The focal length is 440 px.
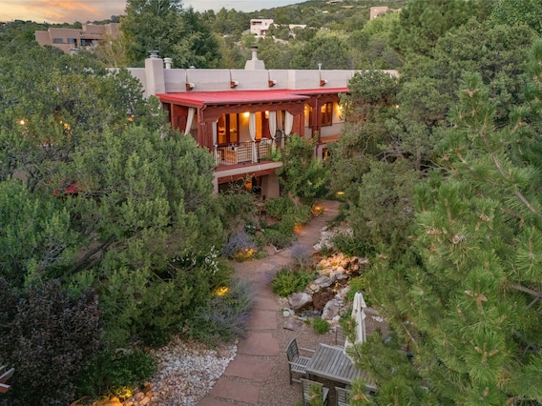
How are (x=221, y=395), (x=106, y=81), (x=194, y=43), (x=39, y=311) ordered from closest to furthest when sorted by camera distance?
(x=39, y=311) → (x=221, y=395) → (x=106, y=81) → (x=194, y=43)

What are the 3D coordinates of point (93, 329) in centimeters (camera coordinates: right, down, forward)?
(-263, 187, 646)

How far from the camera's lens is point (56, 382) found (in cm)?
602

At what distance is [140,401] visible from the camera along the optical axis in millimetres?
7455

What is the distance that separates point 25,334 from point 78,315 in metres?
0.71

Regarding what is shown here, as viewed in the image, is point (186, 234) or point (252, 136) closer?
point (186, 234)

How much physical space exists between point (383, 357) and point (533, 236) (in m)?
2.41

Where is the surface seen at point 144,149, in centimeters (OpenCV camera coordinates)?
(-247, -106, 852)

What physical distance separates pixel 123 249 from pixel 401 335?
5.33 meters

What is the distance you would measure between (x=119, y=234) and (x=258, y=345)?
3836 millimetres

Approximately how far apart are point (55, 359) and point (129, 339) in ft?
9.70

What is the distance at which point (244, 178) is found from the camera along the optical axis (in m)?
17.1

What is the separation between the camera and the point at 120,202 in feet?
27.8

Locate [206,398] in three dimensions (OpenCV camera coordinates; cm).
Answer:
(-116, 352, 783)

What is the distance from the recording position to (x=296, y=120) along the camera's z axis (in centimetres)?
1893

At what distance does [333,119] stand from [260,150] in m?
6.92

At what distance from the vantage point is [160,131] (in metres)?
11.3

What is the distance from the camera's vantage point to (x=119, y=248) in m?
8.22

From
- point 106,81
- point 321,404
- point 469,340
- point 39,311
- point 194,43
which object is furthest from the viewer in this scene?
point 194,43

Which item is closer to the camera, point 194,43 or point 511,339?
point 511,339

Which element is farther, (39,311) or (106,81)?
(106,81)

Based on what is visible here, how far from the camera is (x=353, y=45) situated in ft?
166

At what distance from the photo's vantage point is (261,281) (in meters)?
12.2
